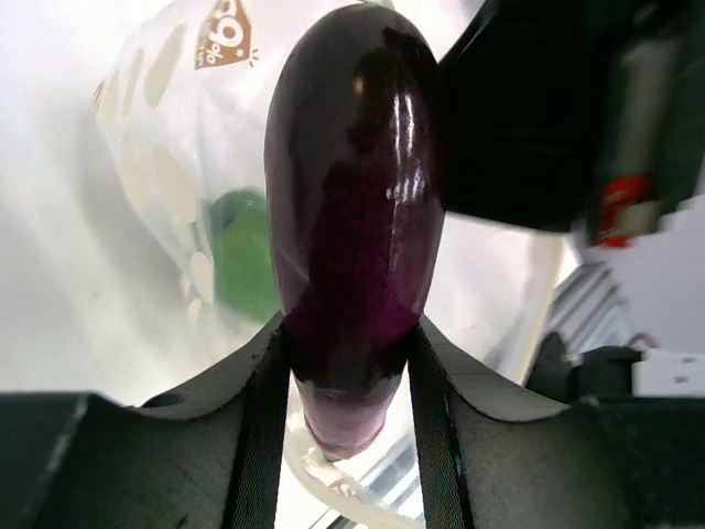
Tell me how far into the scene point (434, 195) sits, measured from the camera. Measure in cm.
About 9.7 centimetres.
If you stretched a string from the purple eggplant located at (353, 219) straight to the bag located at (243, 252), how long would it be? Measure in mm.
231 millimetres
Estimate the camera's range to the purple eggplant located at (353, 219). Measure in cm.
Estimated at 9.1 centimetres.
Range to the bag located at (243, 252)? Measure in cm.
30.9 centimetres.
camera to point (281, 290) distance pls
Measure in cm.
Close to 11.4 centimetres.
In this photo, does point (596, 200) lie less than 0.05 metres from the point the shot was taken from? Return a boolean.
false
